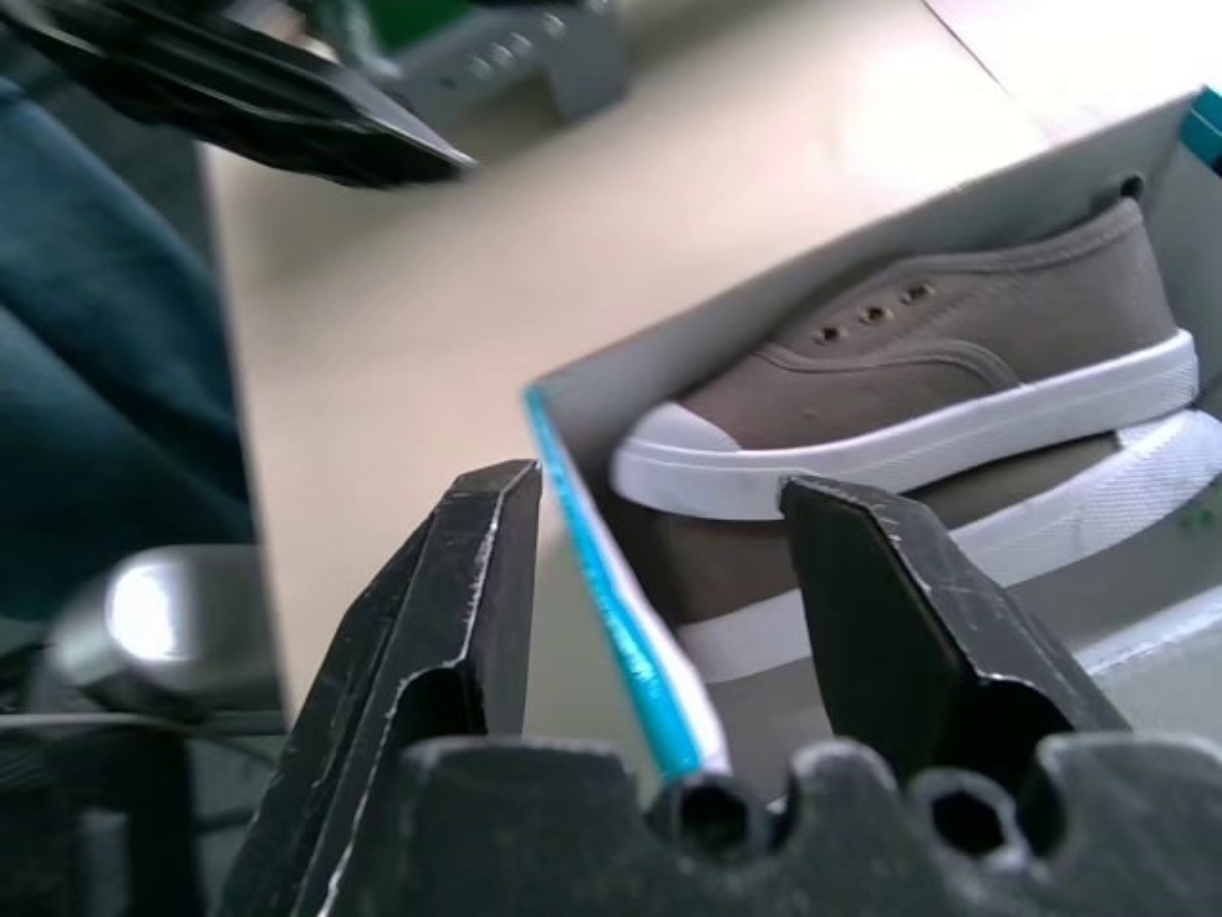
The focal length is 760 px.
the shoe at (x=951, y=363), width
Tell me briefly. It measures about 5.7 centimeters.
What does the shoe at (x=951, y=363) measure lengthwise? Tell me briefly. My estimate is 15.3 centimeters.
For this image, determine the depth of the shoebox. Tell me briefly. Its depth is about 20.5 centimeters.
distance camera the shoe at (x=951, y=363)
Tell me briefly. Roughly 19.9 centimeters from the viewpoint.
